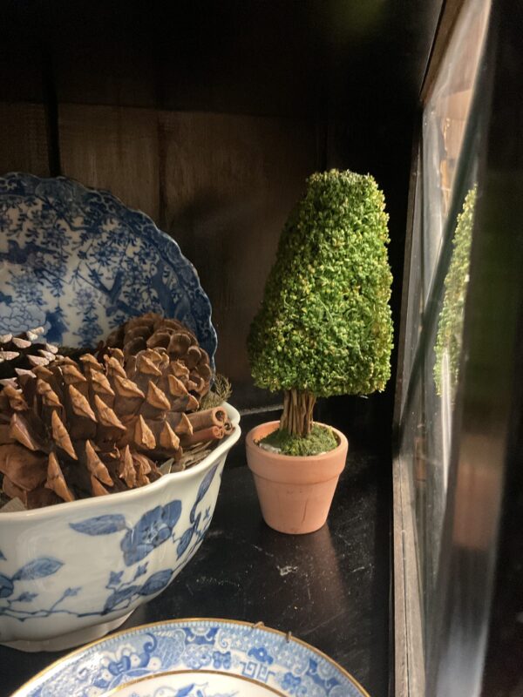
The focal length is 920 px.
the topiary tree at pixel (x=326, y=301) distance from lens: 71.1 centimeters
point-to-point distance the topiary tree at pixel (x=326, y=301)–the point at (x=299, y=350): 4.4 centimeters
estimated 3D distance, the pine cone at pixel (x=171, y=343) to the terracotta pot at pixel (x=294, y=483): 16.0 centimeters
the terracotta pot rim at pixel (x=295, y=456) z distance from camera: 72.3 centimeters
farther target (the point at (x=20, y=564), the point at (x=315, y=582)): The point at (x=315, y=582)
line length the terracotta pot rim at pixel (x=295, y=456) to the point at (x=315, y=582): 10.1 centimeters
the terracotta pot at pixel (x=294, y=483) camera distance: 71.9 centimeters
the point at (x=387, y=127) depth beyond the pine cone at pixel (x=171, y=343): 18.1 centimeters
